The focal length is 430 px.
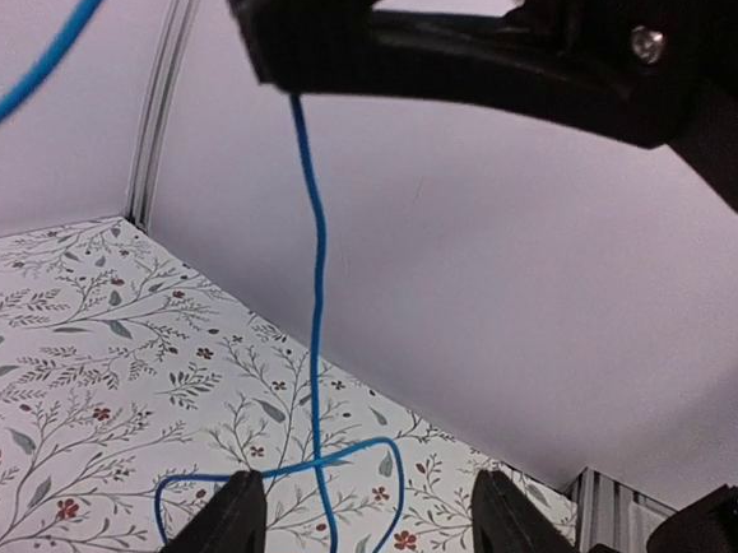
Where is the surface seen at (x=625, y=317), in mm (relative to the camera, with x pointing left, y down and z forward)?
(-249, 41, 373)

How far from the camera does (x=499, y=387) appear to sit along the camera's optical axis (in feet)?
1.468

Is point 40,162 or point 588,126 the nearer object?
point 588,126

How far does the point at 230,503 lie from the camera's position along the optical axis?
0.243ft

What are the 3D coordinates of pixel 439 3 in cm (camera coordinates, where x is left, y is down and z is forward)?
(-7.1, -27.6, 37.7)

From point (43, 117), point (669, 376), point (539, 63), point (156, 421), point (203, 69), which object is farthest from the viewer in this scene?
point (203, 69)

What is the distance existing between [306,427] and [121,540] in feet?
0.608

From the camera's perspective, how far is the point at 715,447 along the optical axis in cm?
34.8

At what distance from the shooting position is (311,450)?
336 millimetres

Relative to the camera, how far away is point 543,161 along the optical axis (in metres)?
0.376

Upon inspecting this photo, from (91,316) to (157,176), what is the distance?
314 mm

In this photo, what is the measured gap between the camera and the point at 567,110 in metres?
0.065

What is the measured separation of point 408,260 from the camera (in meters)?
0.461

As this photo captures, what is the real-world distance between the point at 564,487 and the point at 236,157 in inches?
22.71

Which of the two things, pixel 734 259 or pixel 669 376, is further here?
pixel 669 376

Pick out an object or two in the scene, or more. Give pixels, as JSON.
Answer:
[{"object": "cable", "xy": [318, 292]}]

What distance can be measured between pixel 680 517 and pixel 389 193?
15.43 inches

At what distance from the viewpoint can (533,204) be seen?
390 mm
